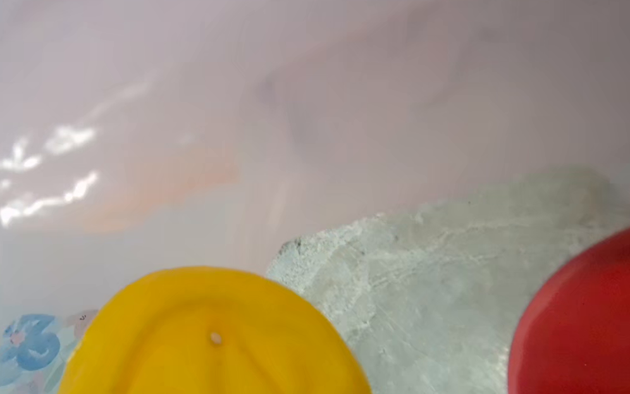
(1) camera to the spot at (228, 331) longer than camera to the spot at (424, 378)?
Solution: No.
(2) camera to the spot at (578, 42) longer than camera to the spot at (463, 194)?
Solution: No.
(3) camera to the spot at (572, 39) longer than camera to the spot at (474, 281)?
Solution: No.
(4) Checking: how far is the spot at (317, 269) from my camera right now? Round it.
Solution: 10 inches.
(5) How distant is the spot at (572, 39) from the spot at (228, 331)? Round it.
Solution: 6 inches.
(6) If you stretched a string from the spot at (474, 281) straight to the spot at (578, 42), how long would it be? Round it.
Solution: 3 inches.
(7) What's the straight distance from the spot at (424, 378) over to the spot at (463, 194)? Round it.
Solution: 3 inches.
